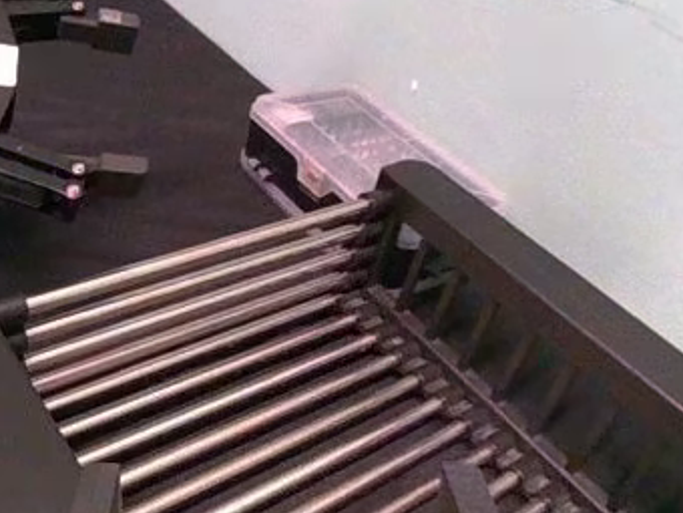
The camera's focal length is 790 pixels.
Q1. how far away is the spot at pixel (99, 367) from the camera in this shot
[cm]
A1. Along the camera's viewing axis, the spot at pixel (99, 367) is 33.5cm out.

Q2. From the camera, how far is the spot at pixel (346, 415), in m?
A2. The z-distance from the camera to the spot at pixel (346, 415) is 0.373m.

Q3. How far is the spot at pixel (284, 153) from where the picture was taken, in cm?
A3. Along the camera's viewing axis, the spot at pixel (284, 153) is 50.2cm out.

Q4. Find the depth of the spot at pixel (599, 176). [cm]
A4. In camera coordinates, the spot at pixel (599, 176) has a depth of 43.4cm.

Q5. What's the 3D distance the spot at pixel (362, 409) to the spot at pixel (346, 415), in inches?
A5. Measured point to point, the spot at pixel (362, 409) and the spot at pixel (346, 415) are 0.4in apart.

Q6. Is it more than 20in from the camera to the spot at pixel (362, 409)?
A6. no

